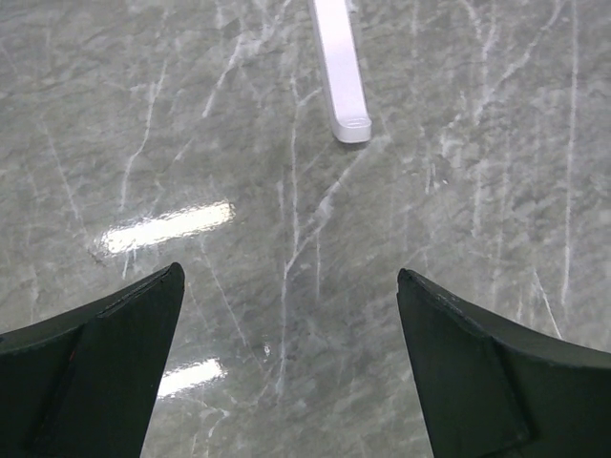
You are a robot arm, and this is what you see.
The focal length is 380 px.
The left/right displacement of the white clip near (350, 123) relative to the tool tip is 4.3 cm right.
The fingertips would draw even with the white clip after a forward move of 19.1 cm.
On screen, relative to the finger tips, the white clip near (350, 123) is higher.
